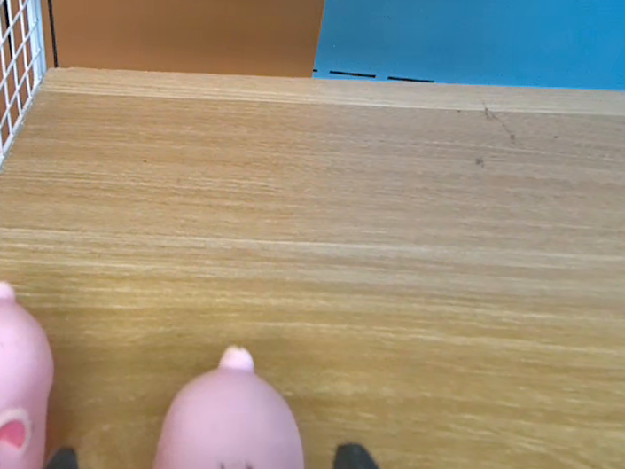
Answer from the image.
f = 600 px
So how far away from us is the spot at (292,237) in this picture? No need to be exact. Roughly 19 cm.
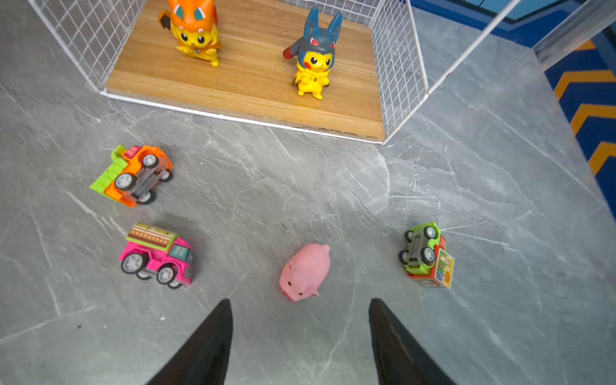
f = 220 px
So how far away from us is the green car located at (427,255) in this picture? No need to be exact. Roughly 19 cm.
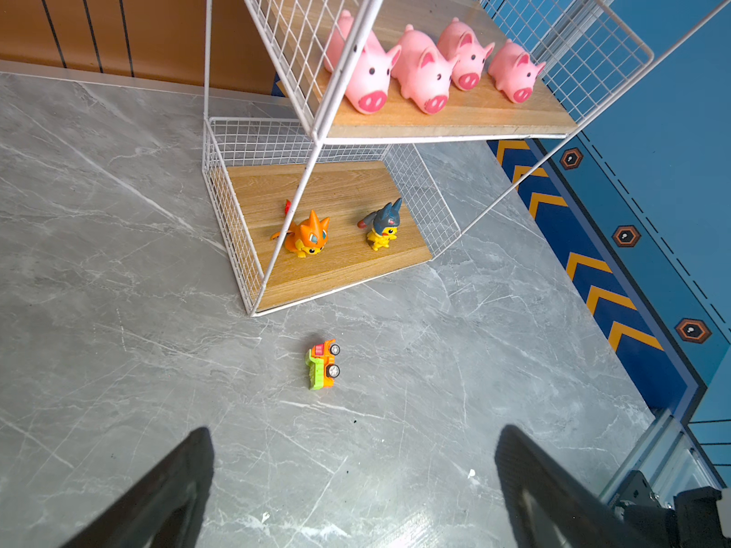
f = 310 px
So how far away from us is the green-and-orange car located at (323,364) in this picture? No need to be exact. Roughly 33 cm.
